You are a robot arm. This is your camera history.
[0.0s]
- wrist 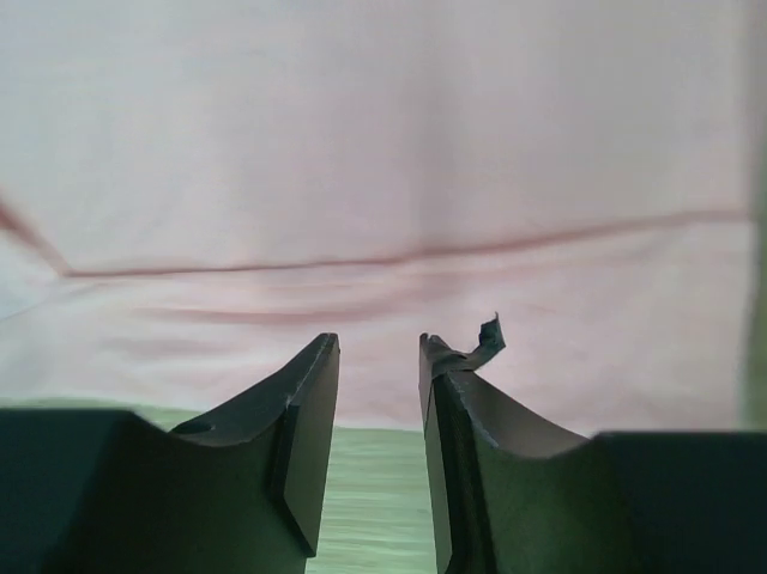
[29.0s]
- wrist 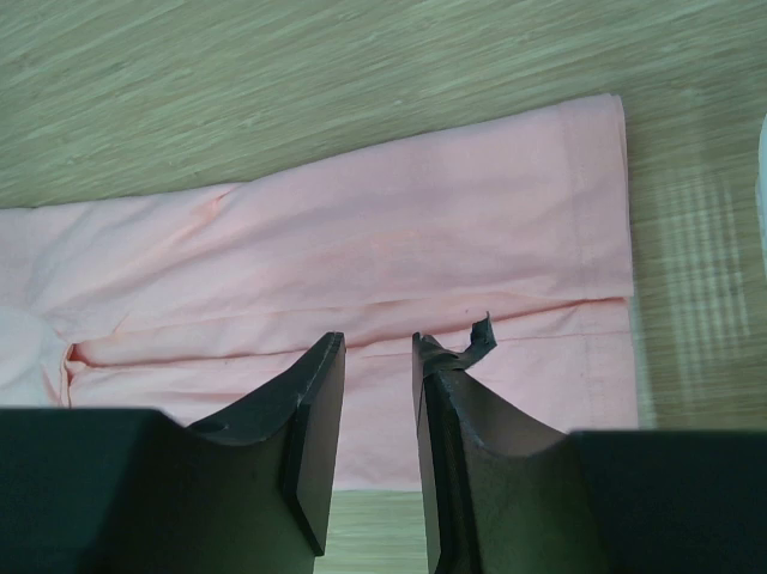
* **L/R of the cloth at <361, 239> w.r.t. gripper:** left
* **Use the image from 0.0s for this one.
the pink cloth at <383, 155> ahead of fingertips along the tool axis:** 0.129 metres
